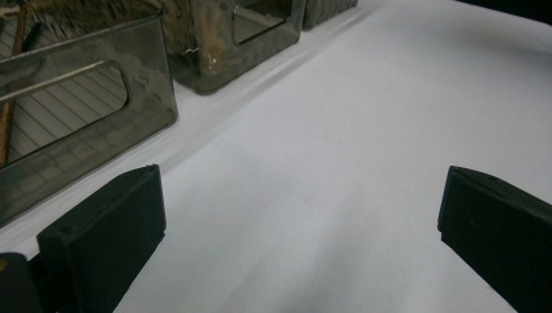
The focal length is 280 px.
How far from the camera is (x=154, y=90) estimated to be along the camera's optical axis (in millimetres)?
175

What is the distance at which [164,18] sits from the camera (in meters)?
0.201

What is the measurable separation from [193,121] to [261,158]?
0.199 feet

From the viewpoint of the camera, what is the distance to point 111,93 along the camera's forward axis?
220mm

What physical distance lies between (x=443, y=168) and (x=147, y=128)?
21.0 cm

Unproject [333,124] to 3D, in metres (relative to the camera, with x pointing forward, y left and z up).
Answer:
(0.226, -0.046, 0.025)

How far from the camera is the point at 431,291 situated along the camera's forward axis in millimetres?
144

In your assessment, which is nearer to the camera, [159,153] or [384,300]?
[384,300]

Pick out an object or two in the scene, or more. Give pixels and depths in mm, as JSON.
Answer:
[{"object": "bin wall", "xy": [83, 131], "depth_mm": 151}]

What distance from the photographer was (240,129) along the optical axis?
0.688 feet

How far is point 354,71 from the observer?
0.287 meters

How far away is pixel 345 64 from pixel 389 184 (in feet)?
0.506

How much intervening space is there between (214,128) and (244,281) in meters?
0.112

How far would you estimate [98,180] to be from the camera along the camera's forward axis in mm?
167

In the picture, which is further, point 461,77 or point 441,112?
point 461,77

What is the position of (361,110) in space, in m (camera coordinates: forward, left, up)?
(0.242, -0.073, 0.040)

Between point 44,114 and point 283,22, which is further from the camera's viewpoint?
point 283,22

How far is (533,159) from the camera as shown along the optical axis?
0.222m
